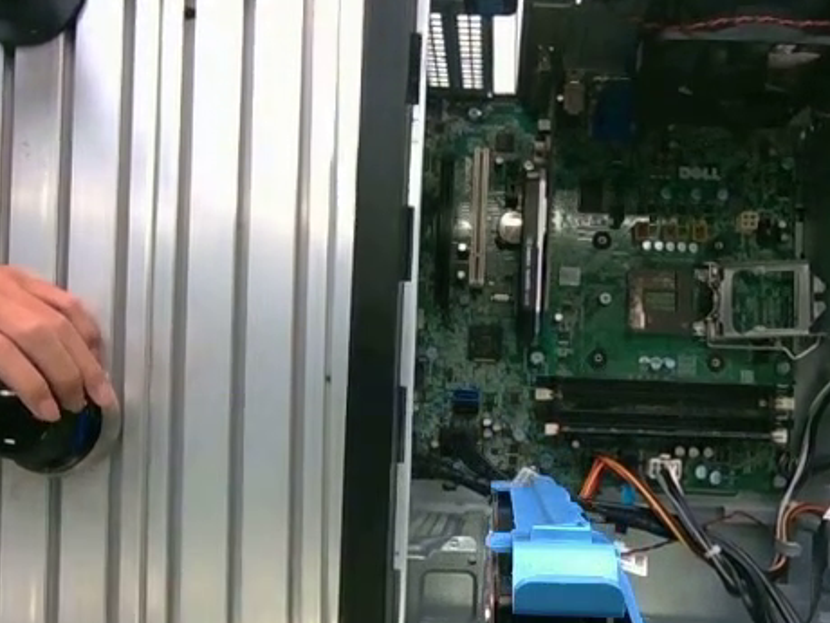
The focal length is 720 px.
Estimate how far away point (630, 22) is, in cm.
34.3
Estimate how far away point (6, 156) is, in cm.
47.6
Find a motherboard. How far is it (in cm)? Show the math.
Pixel: (616, 288)
Endpoints: (601, 451), (628, 134)
Size in the image = √((628 - 601)² + (451 - 134)²) = 318 px
Physical size ≈ 20.2 cm
Depth = focal length · physical size / size in the image = 720 · 20.2 / 318 = 45.7 cm
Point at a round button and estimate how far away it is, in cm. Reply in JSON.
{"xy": [46, 448], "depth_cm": 42.3}
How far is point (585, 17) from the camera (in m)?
0.345
